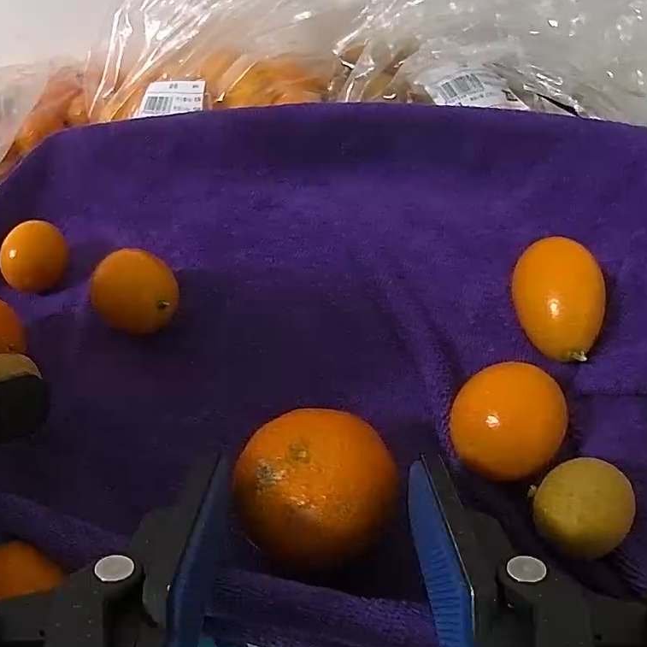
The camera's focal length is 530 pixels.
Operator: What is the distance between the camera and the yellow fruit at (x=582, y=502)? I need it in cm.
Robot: 10.8 cm
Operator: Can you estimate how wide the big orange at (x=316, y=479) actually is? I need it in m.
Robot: 0.038 m
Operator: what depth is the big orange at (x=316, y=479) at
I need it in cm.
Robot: 11.6 cm
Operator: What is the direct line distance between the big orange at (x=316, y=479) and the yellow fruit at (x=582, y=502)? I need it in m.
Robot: 0.063 m
